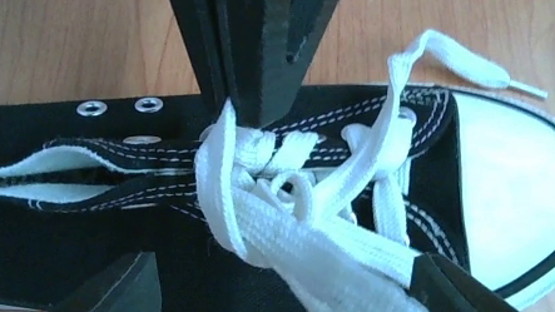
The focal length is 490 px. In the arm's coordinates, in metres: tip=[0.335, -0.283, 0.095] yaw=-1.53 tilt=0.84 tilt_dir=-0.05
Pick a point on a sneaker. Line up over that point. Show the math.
Sneaker: at (38, 169)
Spot straight below the gripper: (285, 285)
Offset right in the picture ≈ -0.066 m
Offset up in the picture ≈ 0.032 m
Picture right, in the arm's axes = (cos(yaw), sin(yaw)) = (cos(-1.53), sin(-1.53)) = (0.041, -0.999)
Picture up, in the arm's axes = (-sin(yaw), cos(yaw)) = (0.999, 0.041)
Move = offset right · picture right + offset up · picture up = -0.066 · (0.041, -0.999) + 0.032 · (0.999, 0.041) = (0.029, 0.067) m
Goal = tip + move = (0.335, -0.283) + (0.029, 0.067) = (0.364, -0.216) m
Distance to move = √(0.029² + 0.067²) = 0.073 m
Already lined up (within 0.02 m)? 0.073 ≥ 0.02, so no
